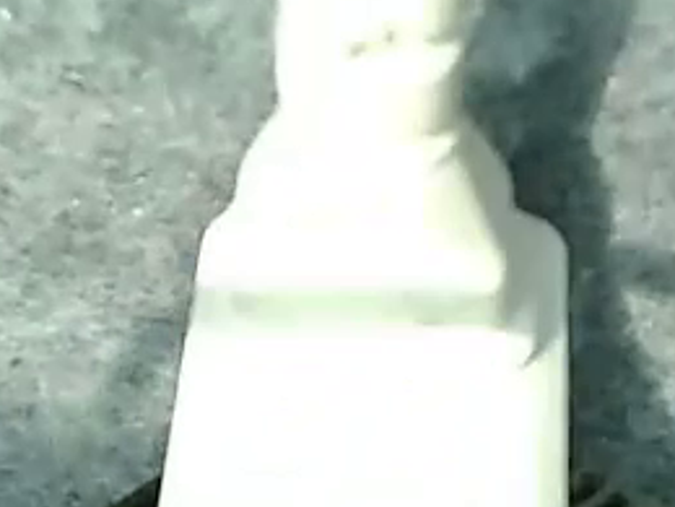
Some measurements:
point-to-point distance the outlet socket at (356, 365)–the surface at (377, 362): 0.002 m
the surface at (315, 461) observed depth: 0.097 m
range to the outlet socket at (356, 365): 0.100 m
